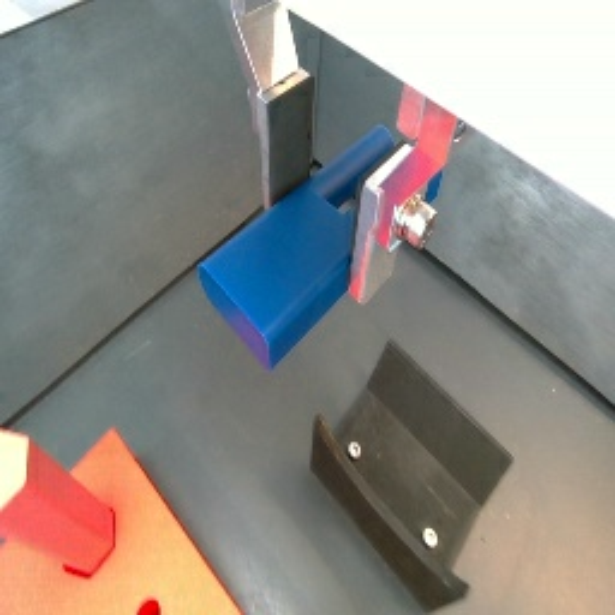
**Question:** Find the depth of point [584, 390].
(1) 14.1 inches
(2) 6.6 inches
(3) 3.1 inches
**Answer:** 1

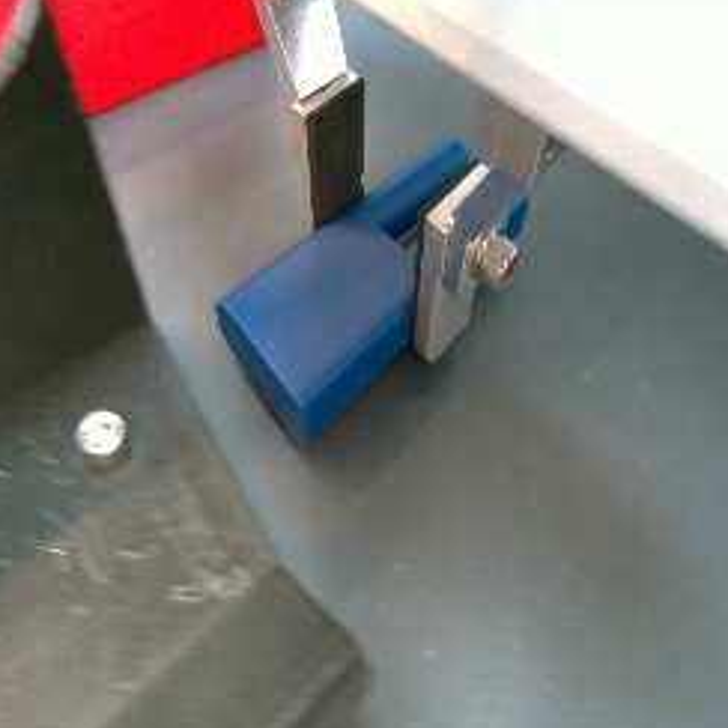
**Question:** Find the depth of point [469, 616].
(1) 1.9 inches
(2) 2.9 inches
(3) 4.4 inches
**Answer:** 3

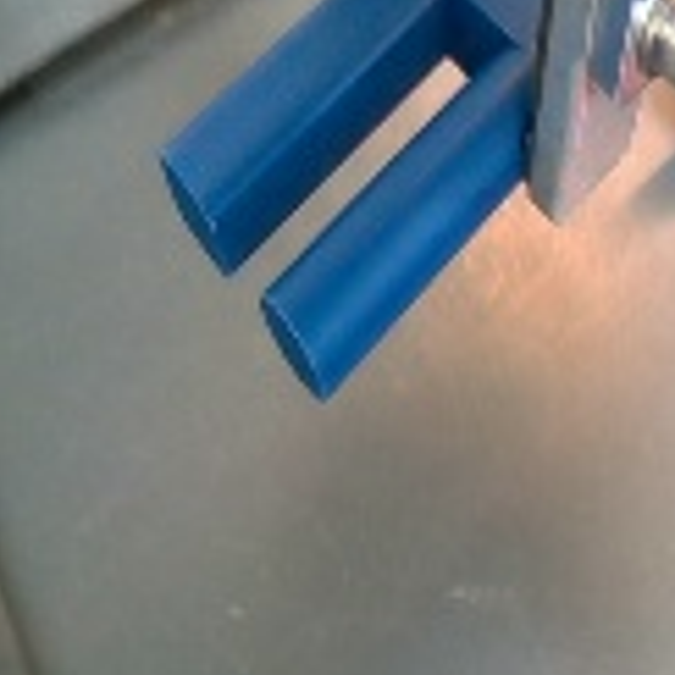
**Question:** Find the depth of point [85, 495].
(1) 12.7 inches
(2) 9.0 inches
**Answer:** 2

